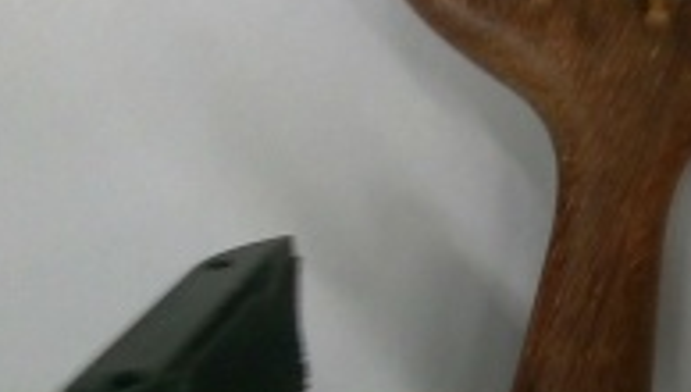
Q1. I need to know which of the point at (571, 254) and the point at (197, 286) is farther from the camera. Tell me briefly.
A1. The point at (571, 254) is the farther one.

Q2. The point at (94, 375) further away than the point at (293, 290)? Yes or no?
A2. No.

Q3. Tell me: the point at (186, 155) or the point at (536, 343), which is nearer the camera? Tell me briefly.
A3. The nearer one is the point at (536, 343).

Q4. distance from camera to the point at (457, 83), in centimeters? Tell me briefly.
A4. It's 12.8 cm away.

